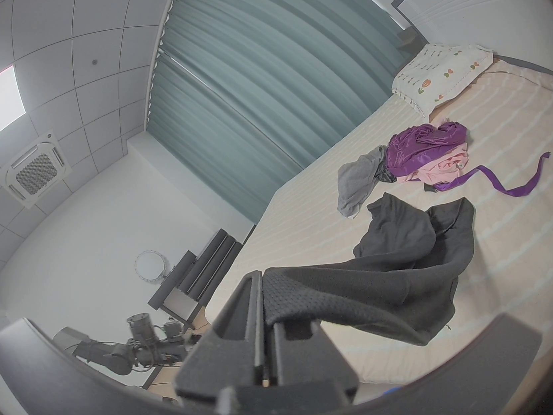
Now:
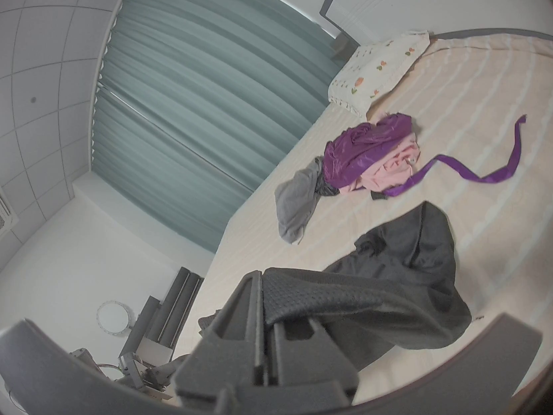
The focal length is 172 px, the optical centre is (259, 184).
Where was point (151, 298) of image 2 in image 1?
[188, 253]
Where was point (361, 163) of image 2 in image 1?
[420, 159]
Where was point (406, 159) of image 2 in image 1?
[456, 163]
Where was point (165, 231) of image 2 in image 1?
[211, 193]
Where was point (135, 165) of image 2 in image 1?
[190, 129]
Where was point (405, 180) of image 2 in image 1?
[453, 180]
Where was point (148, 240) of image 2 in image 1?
[193, 199]
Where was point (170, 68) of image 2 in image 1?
[234, 40]
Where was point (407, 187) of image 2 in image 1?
[453, 185]
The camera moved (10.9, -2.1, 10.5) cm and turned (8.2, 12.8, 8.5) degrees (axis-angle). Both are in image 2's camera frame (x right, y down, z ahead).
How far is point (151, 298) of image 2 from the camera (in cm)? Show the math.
In image 1: (188, 253)
Lens distortion: too large to triangulate
Depth by eye ~ 185.0 cm
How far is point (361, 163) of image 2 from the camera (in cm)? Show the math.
In image 1: (420, 159)
Lens distortion: too large to triangulate
Depth by eye ~ 38.1 cm
